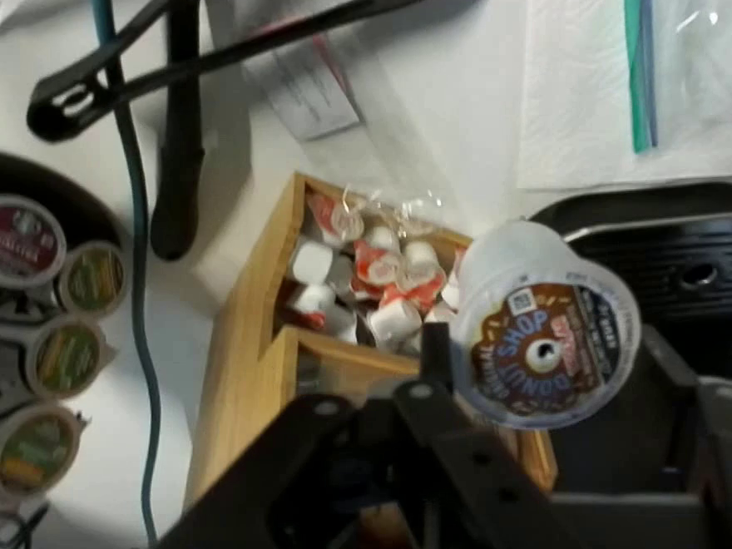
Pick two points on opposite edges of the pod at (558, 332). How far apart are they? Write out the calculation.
Real size ≈ 4.8 cm
Opposite edges: (457, 312), (639, 348)
Apparent size = sqrt((639 - 457)^2 + (348 - 312)^2) = 186 px
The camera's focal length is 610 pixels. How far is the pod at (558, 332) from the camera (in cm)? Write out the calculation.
Depth = focal length * real size / apparent size = 610 * 4.8 / 186 = 15.7 cm
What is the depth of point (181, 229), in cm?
40.3
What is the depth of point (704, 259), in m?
0.447
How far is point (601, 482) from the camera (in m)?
0.425
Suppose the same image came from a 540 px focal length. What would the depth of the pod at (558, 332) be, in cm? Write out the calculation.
Depth = focal length * real size / apparent size = 540 * 4.8 / 186 = 13.9 cm
